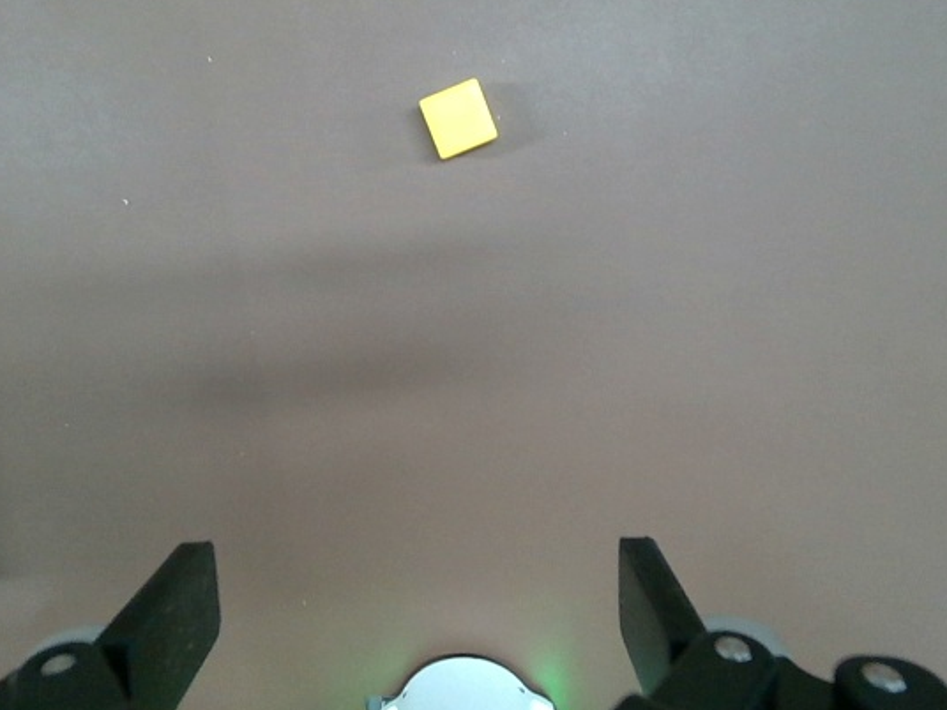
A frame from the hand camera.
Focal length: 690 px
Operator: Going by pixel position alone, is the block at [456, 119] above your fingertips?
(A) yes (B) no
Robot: A
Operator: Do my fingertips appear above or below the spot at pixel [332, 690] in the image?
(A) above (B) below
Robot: A
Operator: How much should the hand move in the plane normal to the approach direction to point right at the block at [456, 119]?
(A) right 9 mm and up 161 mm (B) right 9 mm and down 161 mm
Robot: A
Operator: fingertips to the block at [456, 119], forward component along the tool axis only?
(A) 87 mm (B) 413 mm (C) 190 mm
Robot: B
